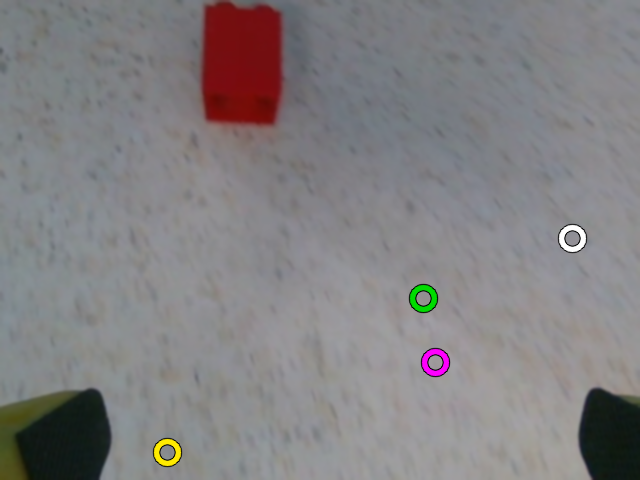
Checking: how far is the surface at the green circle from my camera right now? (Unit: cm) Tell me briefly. Close to 22.9 cm.
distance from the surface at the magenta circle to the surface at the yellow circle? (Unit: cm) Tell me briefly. roughly 11.9 cm
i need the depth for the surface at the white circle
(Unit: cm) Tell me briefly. About 24.7 cm from the camera.
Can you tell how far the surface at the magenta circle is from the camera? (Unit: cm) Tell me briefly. Roughly 22.5 cm from the viewpoint.
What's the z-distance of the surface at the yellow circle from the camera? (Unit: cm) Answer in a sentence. It's about 20.0 cm away.
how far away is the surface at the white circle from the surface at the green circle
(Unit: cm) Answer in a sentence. It's about 8.6 cm.
